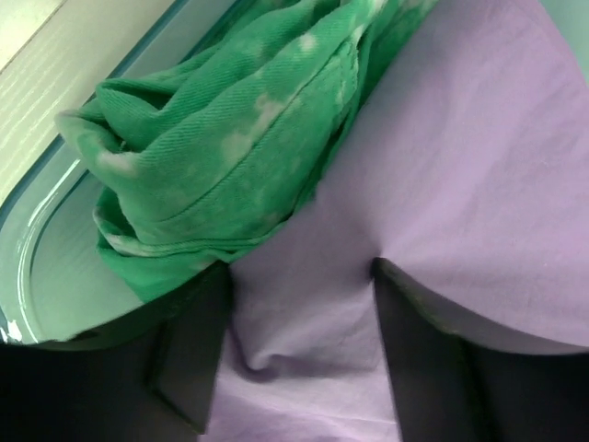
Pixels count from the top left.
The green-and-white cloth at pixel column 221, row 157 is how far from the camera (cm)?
10.7 cm.
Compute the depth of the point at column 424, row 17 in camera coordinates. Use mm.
133 mm.
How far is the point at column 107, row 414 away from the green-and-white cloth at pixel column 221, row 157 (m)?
0.070 m.
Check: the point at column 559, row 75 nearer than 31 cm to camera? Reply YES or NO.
YES.
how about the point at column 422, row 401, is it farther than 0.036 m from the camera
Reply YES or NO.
YES.
